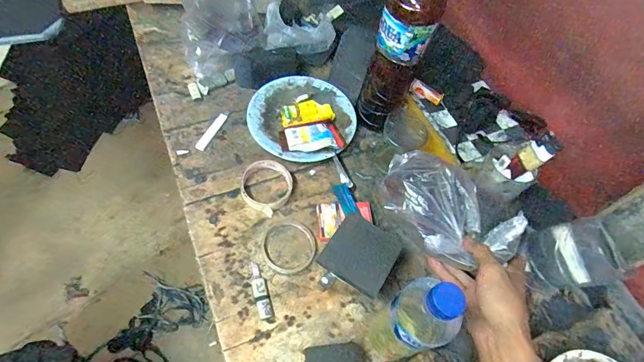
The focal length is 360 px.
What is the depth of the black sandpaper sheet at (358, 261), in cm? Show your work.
Edge pixels: (329, 239), (389, 274)
Actual size ≈ 9.7 cm
Size in the image = √((389 - 329)² + (274 - 239)²) = 69 px
Depth = focal length × actual size / size in the image = 360 × 9.7 / 69 = 50.6 cm
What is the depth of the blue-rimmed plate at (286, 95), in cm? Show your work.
Edge pixels: (245, 118), (356, 118)
Actual size ≈ 20.6 cm
Size in the image = 356 - 245 = 111 px
Depth = focal length × actual size / size in the image = 360 × 20.6 / 111 = 66.8 cm
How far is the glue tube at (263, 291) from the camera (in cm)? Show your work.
Edge pixels: (252, 261), (268, 321)
Actual size ≈ 9.0 cm
Size in the image = √((268 - 252)² + (321 - 261)²) = 62 px
Depth = focal length × actual size / size in the image = 360 × 9.0 / 62 = 52.3 cm
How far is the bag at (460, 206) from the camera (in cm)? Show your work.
Edge pixels: (380, 183), (519, 247)
Actual size ≈ 19.1 cm
Size in the image = √((519 - 380)² + (247 - 183)²) = 153 px
Depth = focal length × actual size / size in the image = 360 × 19.1 / 153 = 44.9 cm
